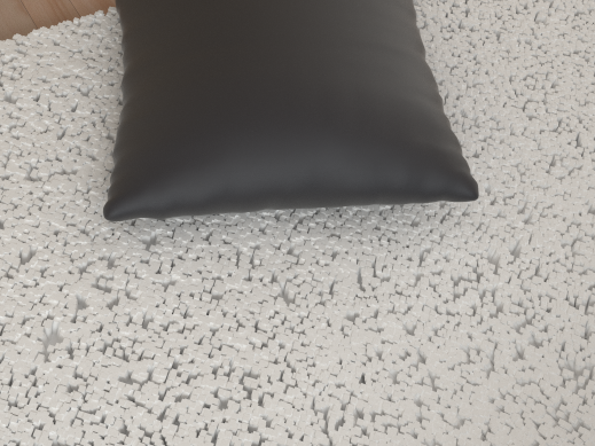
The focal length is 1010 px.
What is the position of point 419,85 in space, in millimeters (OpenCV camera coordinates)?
(199, -223, 1641)

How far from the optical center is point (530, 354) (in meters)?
1.57

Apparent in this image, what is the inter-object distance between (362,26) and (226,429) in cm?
68

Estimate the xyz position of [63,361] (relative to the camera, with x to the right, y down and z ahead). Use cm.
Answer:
(-32, 19, 144)

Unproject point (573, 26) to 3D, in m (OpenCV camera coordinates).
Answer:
(0.57, -0.40, 2.04)

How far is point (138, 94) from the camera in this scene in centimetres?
162

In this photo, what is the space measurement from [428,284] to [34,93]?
0.73 metres

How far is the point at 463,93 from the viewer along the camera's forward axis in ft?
6.13

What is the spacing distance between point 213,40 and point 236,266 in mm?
367

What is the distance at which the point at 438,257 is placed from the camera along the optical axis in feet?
5.39

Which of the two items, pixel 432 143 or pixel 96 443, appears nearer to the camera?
pixel 96 443

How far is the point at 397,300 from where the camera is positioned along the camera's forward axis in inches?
62.4

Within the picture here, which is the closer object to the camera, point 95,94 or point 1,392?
point 1,392

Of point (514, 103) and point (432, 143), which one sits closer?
point (432, 143)

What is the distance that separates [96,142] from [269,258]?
0.35 m

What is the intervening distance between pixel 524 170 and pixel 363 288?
15.6 inches

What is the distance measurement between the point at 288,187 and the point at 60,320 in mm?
382

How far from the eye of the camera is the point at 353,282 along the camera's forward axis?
1591 mm

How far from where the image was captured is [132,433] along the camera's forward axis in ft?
4.61

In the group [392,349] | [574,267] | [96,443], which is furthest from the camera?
[574,267]

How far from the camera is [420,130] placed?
1.59 metres

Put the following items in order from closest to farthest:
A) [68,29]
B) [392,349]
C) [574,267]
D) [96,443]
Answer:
1. [96,443]
2. [392,349]
3. [574,267]
4. [68,29]

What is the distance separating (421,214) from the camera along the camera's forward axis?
169 cm
